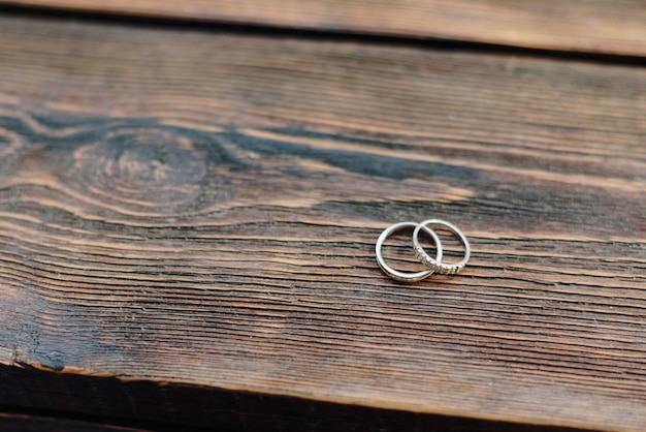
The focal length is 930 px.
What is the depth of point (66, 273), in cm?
31.2
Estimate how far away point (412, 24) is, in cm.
38.3
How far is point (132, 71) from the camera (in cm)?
37.0
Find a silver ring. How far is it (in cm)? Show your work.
Pixel: (395, 272)
Edges: (375, 248), (441, 258)
Span in pixels = √((441 − 375)² + (258 − 248)²) = 67 px
Actual span ≈ 2.2 cm
Distance from the camera = focal length × actual span / span in pixels = 930 × 2.2 / 67 = 30.5 cm
